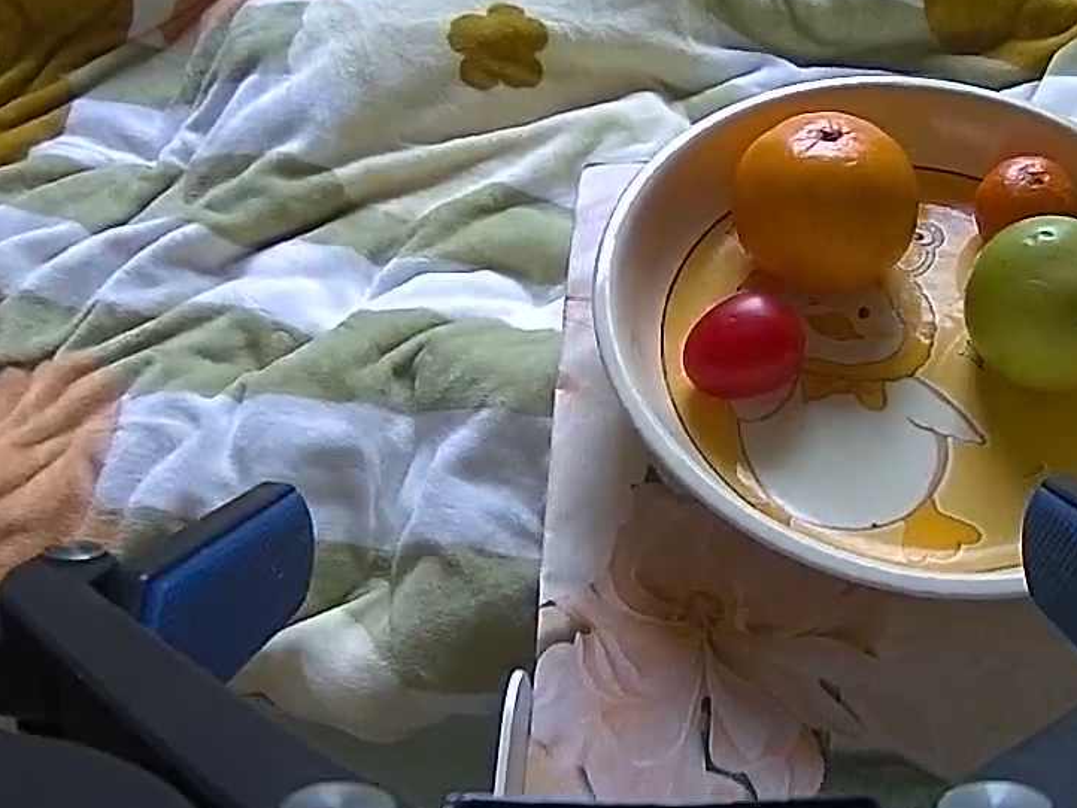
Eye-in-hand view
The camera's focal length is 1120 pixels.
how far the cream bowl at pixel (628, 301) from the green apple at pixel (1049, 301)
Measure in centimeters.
11.8 centimeters.

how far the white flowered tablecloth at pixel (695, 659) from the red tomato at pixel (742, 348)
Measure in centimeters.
8.6 centimeters.

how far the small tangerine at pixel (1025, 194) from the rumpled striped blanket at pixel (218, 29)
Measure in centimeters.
60.9 centimeters.

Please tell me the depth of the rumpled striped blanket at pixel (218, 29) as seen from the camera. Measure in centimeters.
74.4 centimeters.

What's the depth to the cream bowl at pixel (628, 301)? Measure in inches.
12.5 inches.

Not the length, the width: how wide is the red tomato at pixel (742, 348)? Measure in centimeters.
3.5 centimeters.

